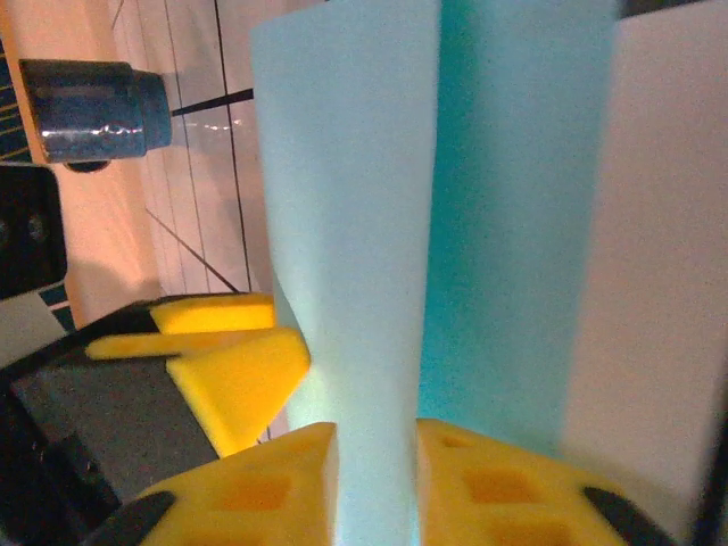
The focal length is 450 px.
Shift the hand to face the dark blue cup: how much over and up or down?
17.4 cm to the left, 4.1 cm up.

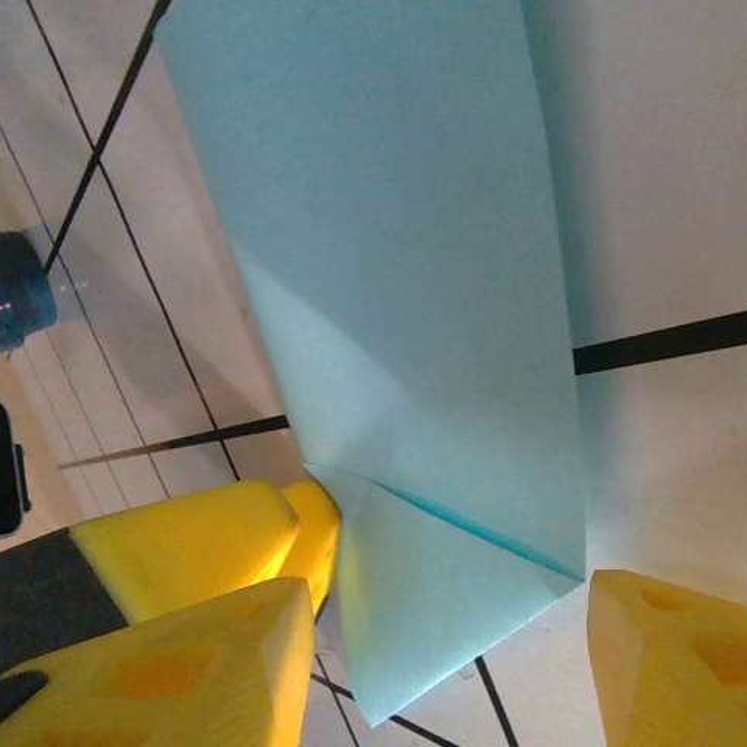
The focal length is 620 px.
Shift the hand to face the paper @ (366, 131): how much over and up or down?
1.4 cm to the left, 6.4 cm up.

